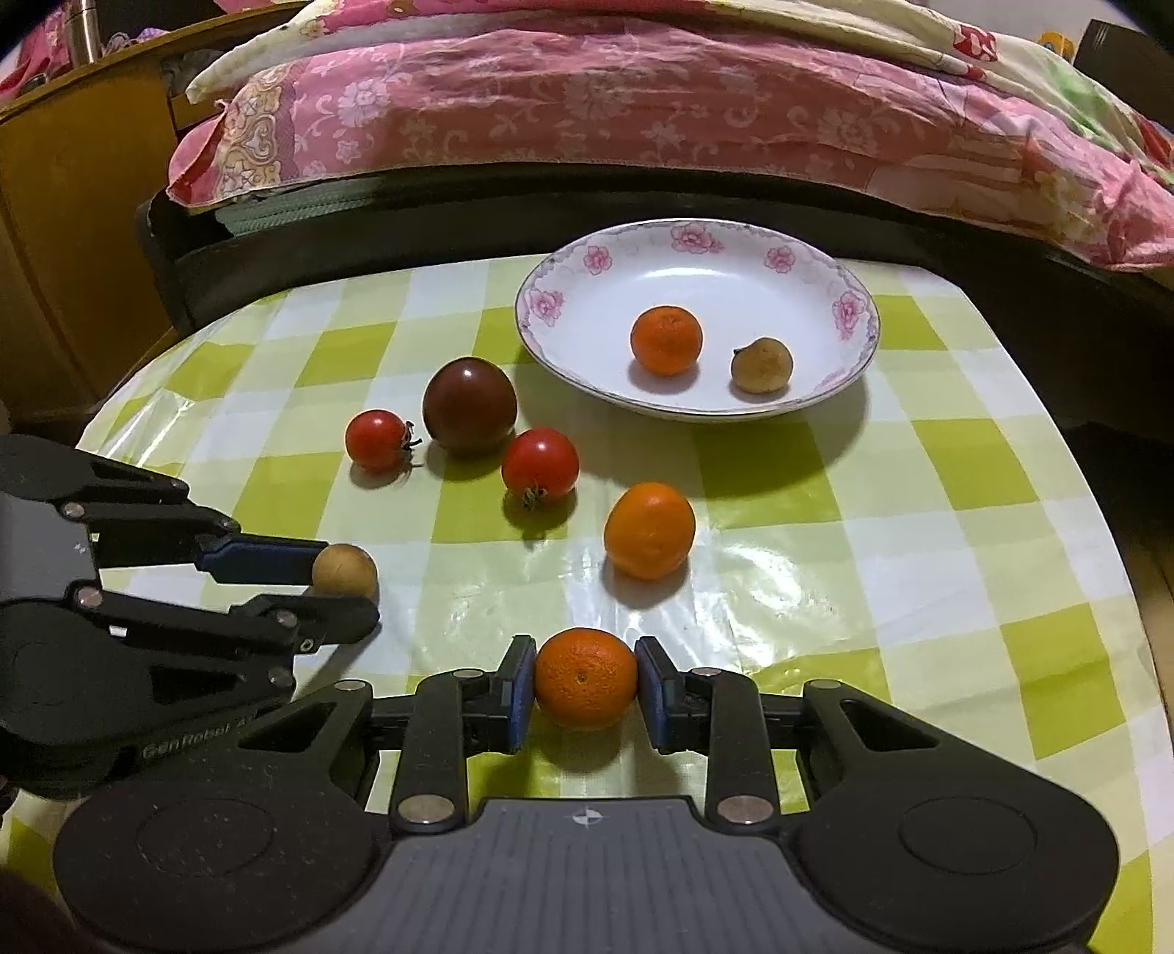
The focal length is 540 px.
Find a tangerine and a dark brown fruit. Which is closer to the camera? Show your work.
Tangerine: at (585, 671), depth: about 12.8 cm
Dark brown fruit: at (470, 402), depth: about 21.8 cm
Compare the depths: 12.8 < 21.8
Closer: tangerine
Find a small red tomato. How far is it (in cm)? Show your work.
Position in the image: (540, 465)
Edges: (503, 476), (577, 455)
Size in pixels = sqrt((577 - 503)^2 + (476 - 455)^2) = 77 px
Physical size: about 3.0 cm
Distance = focal length * physical size / size in pixels = 540 * 3.0 / 77 = 21.0 cm
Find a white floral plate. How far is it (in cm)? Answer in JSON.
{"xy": [752, 282], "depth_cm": 29.1}
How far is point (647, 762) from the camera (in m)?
0.154
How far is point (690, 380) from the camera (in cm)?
24.9
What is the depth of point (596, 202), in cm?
31.0
